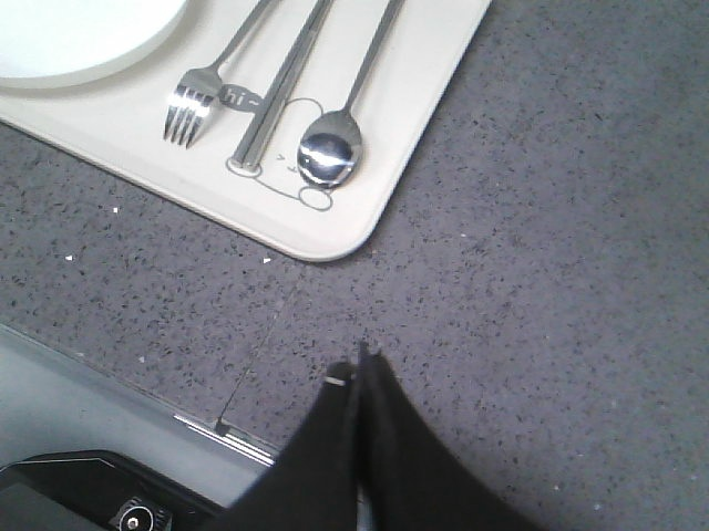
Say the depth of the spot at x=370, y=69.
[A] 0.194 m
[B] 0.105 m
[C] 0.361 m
[C]

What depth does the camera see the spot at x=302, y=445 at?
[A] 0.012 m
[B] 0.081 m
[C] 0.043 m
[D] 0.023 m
[B]

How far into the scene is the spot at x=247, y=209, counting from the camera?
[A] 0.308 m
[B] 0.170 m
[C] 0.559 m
[A]

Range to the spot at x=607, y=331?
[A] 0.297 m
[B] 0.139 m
[A]

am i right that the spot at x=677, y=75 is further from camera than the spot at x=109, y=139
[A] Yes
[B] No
[A]

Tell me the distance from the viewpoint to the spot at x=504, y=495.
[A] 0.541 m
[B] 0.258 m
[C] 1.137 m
[B]

